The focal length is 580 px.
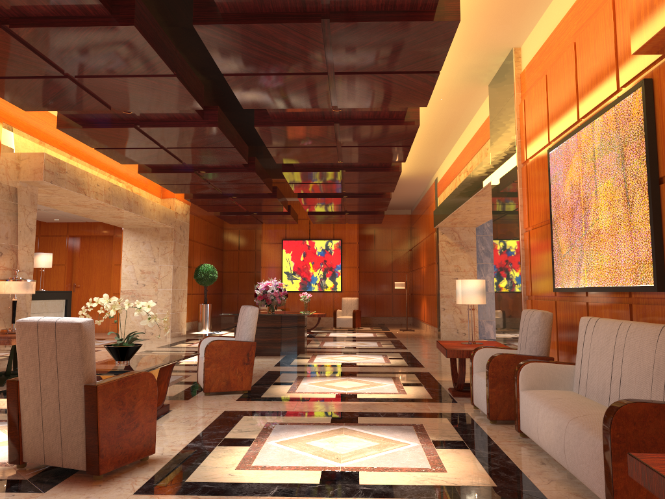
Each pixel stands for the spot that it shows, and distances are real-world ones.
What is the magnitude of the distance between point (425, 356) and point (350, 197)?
442cm

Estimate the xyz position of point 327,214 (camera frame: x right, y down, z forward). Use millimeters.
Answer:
(-137, -347, 16137)

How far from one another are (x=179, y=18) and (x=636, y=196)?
16.4 feet

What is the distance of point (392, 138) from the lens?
8.10m

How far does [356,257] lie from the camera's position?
62.2ft

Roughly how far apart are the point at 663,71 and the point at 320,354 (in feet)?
25.8

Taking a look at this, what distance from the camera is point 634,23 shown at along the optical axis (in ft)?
12.8

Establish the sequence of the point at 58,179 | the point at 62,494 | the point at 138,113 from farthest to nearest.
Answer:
the point at 58,179
the point at 138,113
the point at 62,494

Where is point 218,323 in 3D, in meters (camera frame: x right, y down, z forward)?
(-4.09, 3.50, 20.65)

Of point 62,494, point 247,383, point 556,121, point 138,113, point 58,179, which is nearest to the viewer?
point 62,494

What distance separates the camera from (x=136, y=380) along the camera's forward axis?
3.71m

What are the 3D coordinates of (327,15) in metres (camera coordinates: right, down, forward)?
(-0.04, -1.70, 4.65)

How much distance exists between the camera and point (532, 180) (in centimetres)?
660

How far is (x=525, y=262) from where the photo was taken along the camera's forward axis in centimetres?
688

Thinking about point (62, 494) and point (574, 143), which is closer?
point (62, 494)

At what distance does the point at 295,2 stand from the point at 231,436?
343 cm

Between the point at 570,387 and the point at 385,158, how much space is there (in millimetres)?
5515

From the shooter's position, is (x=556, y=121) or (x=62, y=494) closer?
(x=62, y=494)

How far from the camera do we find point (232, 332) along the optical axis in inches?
631

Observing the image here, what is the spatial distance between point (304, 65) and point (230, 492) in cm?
380

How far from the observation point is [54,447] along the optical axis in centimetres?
353

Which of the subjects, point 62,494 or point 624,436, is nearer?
point 624,436

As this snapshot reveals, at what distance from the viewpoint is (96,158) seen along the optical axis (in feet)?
35.8
